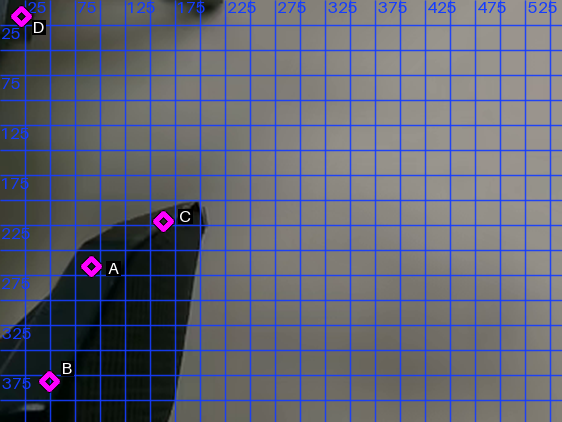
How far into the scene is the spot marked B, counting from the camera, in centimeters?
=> Its depth is about 6.3 centimetres.
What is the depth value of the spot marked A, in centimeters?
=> 7.6 centimetres.
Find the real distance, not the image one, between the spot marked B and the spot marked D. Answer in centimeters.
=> About 10.8 centimetres apart.
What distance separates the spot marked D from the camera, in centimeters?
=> About 14.8 centimetres from the camera.
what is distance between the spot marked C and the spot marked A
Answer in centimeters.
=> approx 1.7 centimetres
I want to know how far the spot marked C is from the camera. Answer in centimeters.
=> 9.1 centimetres or so.
